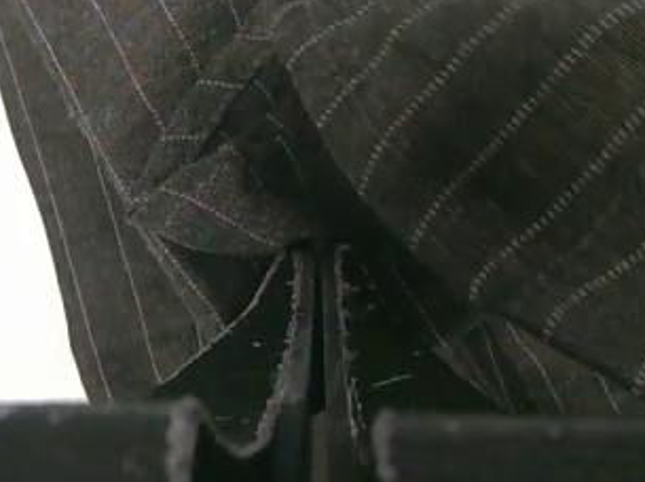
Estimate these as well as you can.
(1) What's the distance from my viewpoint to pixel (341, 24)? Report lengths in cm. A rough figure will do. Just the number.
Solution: 15
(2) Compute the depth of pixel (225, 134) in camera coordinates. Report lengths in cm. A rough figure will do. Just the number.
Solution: 17
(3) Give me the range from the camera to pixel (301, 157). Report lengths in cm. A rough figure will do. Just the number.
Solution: 16
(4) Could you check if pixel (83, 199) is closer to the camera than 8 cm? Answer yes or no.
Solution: No
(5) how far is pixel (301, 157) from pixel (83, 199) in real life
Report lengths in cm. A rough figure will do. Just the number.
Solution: 5
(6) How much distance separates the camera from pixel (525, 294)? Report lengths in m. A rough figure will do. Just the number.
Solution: 0.15
